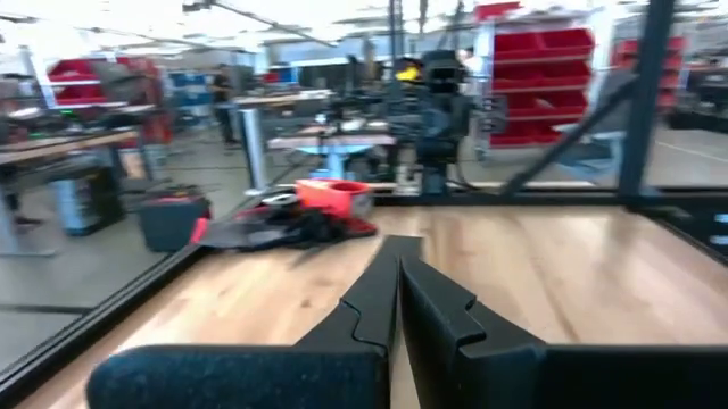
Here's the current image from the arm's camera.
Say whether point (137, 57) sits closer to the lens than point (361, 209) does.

no

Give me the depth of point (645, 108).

63 centimetres

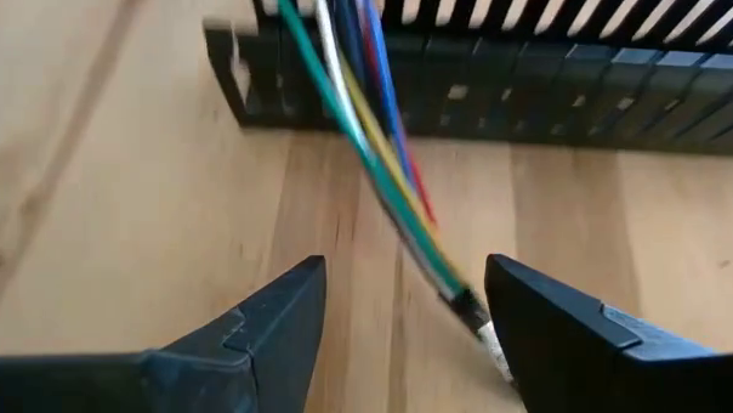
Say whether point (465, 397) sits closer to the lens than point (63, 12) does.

yes

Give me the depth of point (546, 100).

13 centimetres

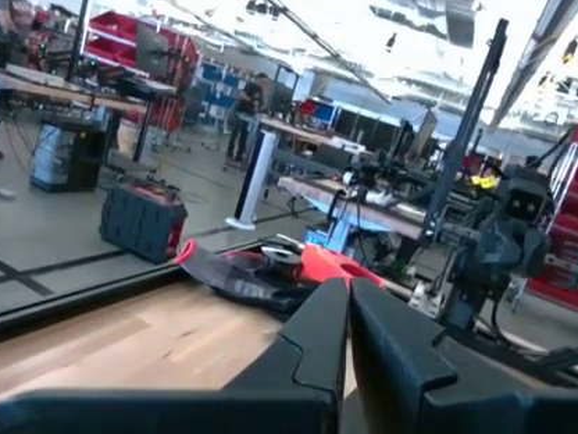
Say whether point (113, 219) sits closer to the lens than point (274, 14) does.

yes

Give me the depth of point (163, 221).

291 centimetres

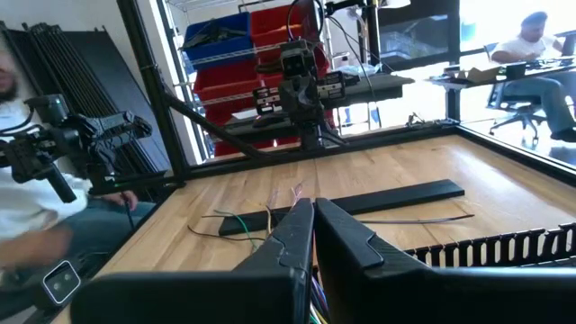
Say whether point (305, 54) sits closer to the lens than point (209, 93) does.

yes

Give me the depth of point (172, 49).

283 centimetres

